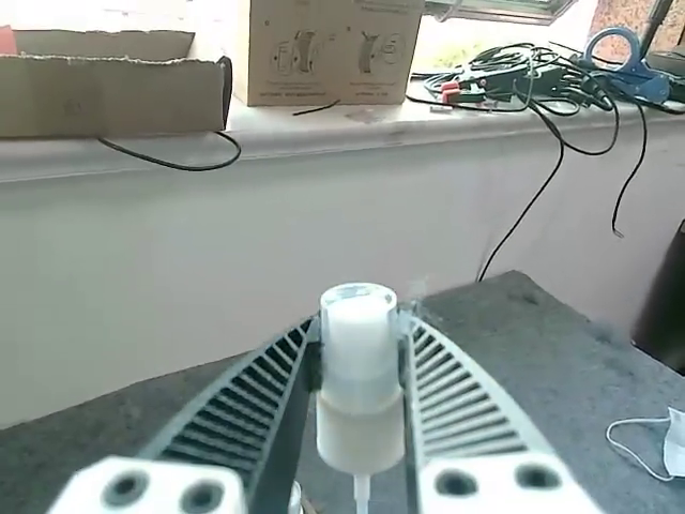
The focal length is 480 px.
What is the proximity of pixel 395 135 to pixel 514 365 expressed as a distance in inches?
12.91

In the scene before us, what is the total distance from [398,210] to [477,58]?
294 mm

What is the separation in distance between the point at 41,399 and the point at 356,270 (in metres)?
0.36

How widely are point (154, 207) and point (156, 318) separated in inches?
4.71

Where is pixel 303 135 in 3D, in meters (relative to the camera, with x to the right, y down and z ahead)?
(-0.035, -0.109, 0.437)

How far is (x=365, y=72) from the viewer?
49.2cm

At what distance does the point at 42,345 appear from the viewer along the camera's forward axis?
0.43 metres

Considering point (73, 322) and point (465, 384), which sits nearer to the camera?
point (465, 384)

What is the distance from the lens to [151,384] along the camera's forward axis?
0.51 m

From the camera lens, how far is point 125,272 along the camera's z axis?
44.4 cm

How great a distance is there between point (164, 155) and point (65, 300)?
0.561ft

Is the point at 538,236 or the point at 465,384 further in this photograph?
the point at 538,236

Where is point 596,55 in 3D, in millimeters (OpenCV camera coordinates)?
(435, -344, 829)

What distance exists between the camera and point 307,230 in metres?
0.53

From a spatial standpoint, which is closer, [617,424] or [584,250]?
[617,424]

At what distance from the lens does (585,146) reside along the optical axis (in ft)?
2.37

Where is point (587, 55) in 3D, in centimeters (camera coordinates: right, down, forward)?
(39.3, -32.3, 77.9)

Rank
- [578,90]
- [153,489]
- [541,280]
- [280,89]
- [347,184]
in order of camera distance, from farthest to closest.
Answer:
[541,280], [578,90], [347,184], [280,89], [153,489]

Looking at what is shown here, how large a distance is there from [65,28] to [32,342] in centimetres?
26.4

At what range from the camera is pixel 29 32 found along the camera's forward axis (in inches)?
14.50

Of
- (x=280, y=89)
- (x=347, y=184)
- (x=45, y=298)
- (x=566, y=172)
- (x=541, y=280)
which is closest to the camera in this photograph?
(x=45, y=298)

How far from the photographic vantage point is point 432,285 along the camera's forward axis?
0.71m

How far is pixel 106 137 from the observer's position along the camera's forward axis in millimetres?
339
